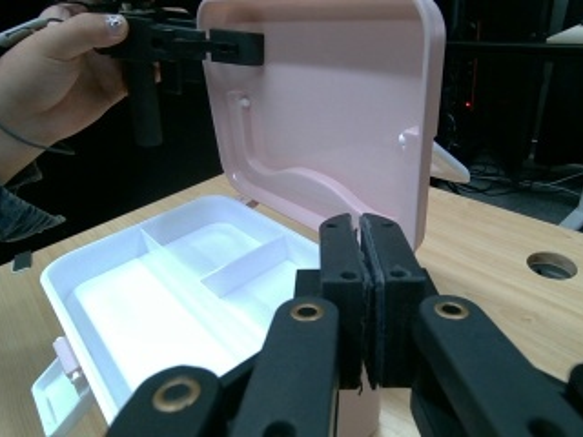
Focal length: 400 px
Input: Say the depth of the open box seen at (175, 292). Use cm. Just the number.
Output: 30.0
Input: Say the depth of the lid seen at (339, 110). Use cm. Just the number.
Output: 25.9
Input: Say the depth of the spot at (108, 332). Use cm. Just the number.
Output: 27.5
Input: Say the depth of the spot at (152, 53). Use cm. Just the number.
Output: 29.4
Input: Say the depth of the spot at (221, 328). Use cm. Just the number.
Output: 25.7
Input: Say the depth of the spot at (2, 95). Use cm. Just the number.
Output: 30.5
